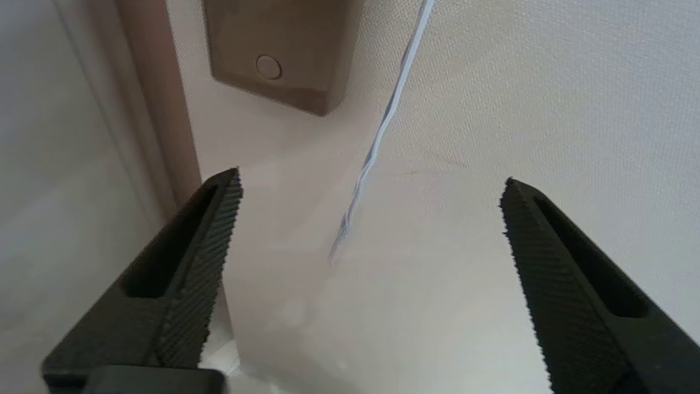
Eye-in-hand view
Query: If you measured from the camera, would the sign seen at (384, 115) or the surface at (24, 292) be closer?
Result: the sign seen at (384, 115)
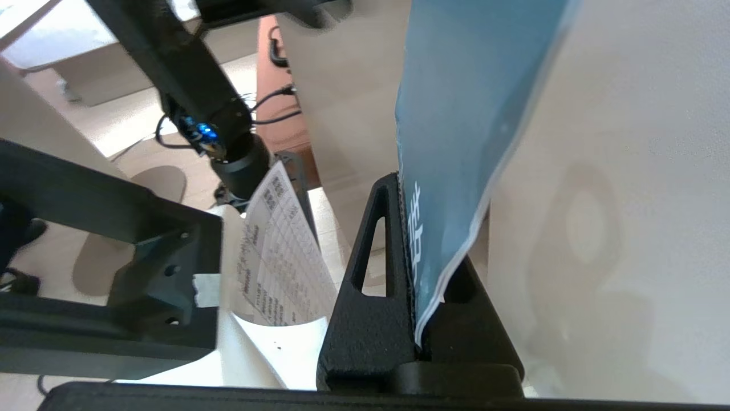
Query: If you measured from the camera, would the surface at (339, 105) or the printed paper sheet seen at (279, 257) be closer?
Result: the printed paper sheet seen at (279, 257)
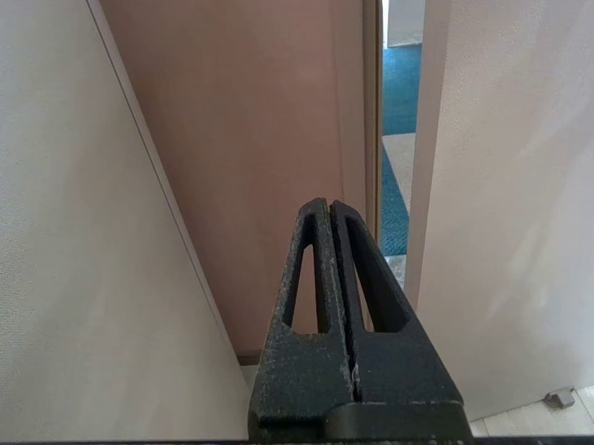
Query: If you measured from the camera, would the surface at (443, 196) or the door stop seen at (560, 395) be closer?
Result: the surface at (443, 196)
